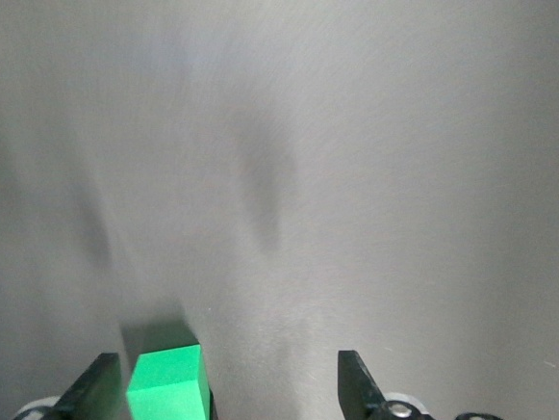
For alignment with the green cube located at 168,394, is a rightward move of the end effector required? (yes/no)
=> No
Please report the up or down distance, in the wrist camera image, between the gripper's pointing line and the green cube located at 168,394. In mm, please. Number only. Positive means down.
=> +21
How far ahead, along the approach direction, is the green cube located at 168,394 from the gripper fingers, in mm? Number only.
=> 24
